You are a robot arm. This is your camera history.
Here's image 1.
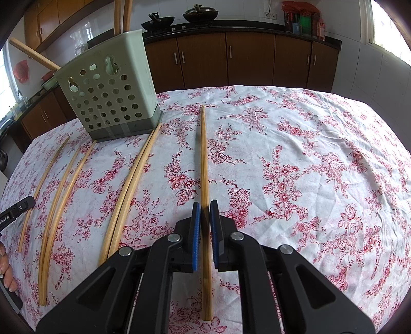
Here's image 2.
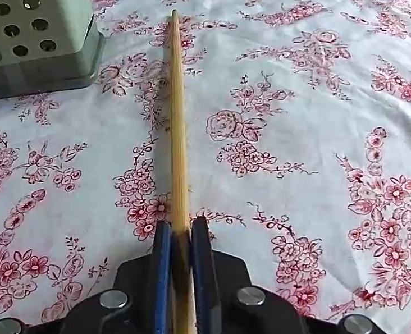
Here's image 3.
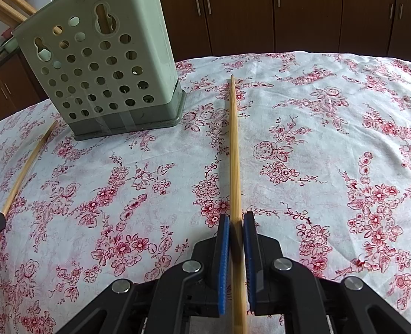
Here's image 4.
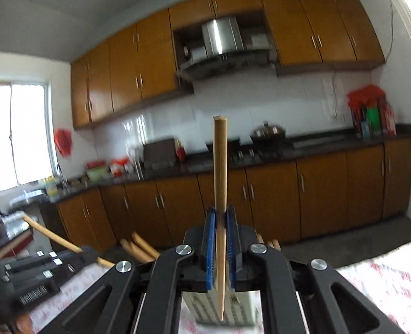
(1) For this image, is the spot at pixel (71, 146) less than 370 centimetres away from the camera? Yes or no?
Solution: Yes
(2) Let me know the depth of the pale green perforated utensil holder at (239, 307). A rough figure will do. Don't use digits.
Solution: Twenty-six centimetres
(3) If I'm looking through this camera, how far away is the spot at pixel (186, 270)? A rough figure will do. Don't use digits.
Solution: Seven centimetres
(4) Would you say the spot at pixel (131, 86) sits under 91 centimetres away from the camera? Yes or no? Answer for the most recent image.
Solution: No
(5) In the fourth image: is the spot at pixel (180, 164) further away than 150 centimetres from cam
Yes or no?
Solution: Yes
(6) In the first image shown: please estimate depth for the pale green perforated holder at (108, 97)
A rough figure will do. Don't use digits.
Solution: Sixteen centimetres
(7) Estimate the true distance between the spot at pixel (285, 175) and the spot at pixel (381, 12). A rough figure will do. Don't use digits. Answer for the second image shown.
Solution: Nineteen centimetres
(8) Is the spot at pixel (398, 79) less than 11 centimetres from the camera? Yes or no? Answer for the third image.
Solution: No
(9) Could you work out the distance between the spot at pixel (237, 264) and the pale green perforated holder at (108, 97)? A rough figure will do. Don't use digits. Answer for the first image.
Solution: Twenty-two centimetres
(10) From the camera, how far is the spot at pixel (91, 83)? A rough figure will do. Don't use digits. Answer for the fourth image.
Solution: One hundred eighty-seven centimetres
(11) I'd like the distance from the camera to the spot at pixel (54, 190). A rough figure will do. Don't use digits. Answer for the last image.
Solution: One hundred sixty-six centimetres
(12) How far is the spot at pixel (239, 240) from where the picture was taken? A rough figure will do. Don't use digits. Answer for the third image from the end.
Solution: Thirteen centimetres
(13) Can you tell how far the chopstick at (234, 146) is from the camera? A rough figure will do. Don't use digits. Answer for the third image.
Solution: Sixteen centimetres
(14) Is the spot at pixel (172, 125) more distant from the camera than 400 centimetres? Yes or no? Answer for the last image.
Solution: No
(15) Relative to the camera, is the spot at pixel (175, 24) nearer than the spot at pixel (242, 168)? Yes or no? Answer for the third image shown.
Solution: No
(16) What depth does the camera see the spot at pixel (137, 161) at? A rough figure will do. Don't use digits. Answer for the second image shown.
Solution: Fifteen centimetres
